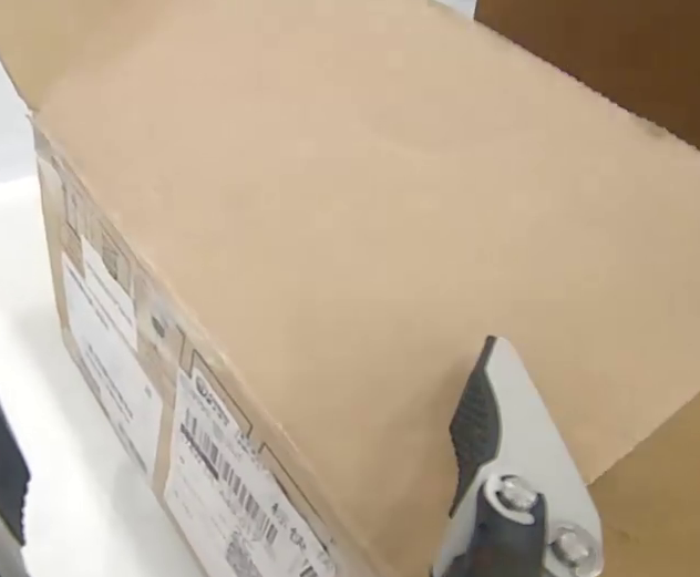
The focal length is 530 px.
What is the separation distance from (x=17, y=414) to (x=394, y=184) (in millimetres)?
245

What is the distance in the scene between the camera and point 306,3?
23.7cm

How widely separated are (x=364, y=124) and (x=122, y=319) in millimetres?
122

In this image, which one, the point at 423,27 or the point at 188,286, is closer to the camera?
the point at 188,286

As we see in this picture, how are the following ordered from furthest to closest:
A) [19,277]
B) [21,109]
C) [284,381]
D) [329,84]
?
[21,109], [19,277], [329,84], [284,381]

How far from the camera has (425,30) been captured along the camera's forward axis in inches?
9.05

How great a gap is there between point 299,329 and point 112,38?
0.18 metres

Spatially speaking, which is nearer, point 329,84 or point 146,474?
point 329,84

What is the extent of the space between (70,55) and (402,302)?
7.86 inches

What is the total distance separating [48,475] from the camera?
25.6 centimetres

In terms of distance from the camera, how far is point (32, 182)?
1.300ft

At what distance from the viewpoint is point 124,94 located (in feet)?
0.72

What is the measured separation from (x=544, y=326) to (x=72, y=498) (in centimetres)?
24.1

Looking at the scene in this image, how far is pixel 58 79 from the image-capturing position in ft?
0.74

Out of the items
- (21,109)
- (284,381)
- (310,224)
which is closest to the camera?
(284,381)

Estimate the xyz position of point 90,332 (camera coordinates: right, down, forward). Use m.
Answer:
(-0.130, 0.022, 0.249)

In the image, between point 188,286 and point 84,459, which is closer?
point 188,286

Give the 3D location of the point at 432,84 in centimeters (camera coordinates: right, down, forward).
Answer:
(3.0, -7.7, 21.7)

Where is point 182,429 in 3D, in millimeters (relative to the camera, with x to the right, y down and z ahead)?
(-64, 55, 196)

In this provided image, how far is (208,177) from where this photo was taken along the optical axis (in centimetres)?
19.5

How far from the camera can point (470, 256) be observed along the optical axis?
183 millimetres

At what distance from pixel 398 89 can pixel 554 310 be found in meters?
0.10

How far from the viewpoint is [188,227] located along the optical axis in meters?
0.18
